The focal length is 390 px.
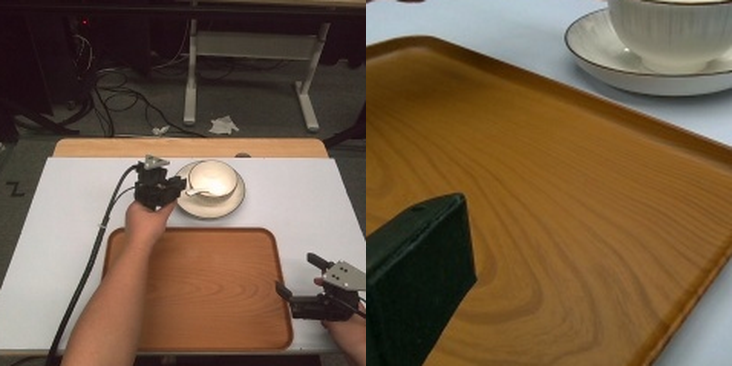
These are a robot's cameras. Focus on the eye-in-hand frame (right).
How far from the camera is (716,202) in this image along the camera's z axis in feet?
0.803

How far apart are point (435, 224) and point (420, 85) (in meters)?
0.352

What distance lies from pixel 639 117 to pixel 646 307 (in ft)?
0.539

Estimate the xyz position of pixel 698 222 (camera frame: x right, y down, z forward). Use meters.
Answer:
(0.094, 0.025, 0.234)

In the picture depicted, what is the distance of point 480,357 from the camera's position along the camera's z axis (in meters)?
0.190

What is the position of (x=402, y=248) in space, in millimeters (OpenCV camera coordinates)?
(-25, 11, 73)

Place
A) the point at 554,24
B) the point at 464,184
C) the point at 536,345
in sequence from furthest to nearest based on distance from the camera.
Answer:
the point at 554,24 → the point at 464,184 → the point at 536,345

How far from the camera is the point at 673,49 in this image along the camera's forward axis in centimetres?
34.3

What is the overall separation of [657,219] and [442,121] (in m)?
0.204

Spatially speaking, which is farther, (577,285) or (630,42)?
(630,42)

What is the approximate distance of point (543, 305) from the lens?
20.6cm

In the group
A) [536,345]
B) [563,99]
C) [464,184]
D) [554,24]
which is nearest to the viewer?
[536,345]

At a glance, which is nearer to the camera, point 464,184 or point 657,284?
point 657,284

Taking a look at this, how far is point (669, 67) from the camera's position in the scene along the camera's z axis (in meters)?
0.372

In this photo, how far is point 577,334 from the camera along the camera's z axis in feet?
0.627

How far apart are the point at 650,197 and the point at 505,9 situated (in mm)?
403

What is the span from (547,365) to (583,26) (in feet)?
1.140

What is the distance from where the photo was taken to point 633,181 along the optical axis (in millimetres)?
270

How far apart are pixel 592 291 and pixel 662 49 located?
241 mm

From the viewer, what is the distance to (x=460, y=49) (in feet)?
1.425

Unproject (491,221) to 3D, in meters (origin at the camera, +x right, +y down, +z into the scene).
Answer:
(-0.035, 0.024, 0.257)

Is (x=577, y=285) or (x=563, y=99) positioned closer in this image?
(x=577, y=285)

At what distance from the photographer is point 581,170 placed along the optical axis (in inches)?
11.22
